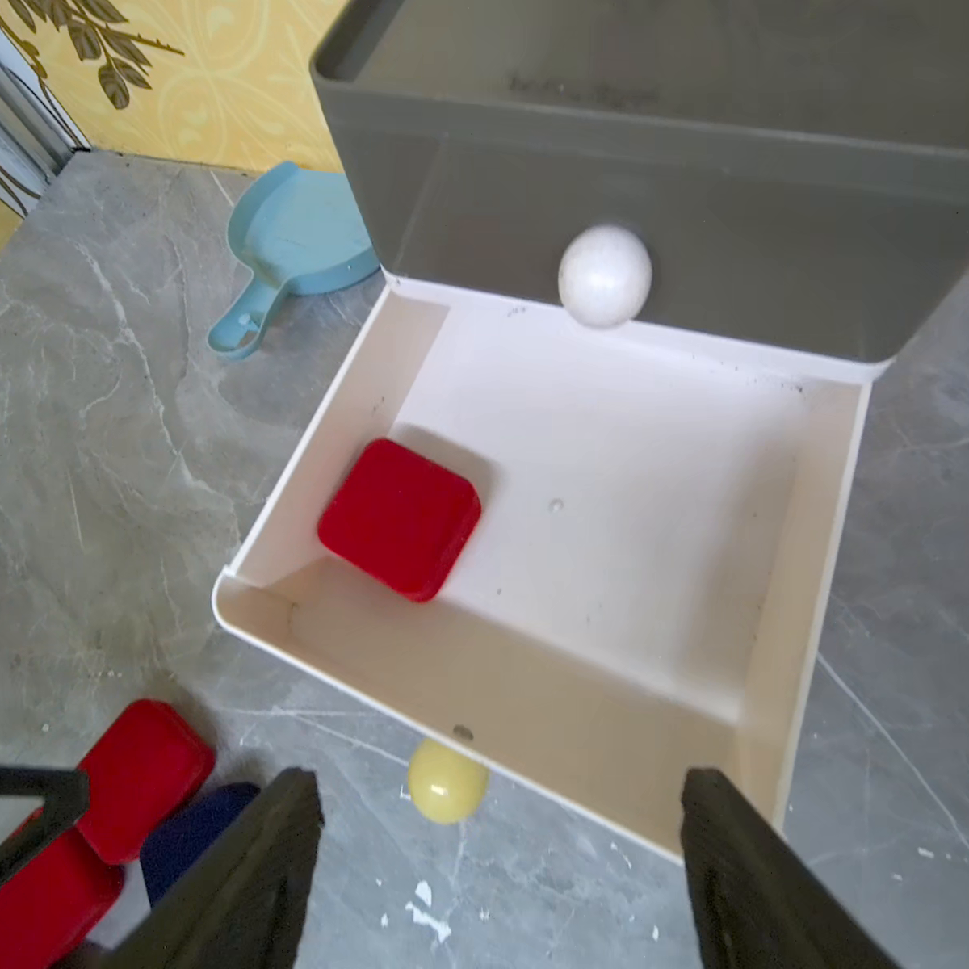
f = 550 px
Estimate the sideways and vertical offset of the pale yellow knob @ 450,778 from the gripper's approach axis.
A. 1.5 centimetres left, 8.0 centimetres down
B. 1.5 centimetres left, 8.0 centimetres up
A.
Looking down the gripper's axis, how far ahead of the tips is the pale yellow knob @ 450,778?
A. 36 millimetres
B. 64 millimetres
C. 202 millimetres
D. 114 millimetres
B.
